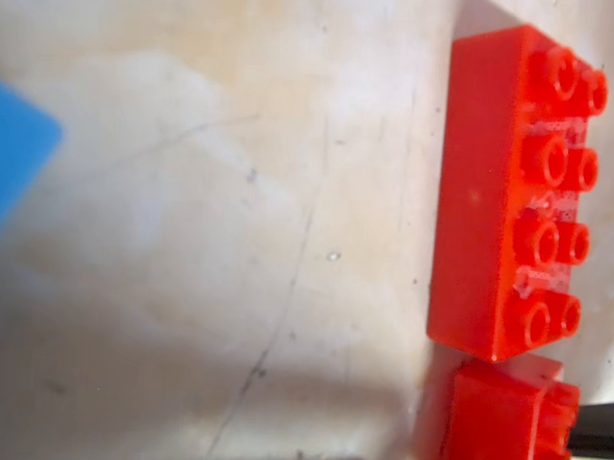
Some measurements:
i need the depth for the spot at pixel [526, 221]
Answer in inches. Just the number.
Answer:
3.2
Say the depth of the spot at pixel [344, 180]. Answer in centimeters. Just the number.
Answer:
7.9
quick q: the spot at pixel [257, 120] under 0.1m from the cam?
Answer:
yes
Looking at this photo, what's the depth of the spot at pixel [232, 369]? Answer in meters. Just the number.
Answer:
0.073
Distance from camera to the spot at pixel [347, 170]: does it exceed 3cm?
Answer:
yes
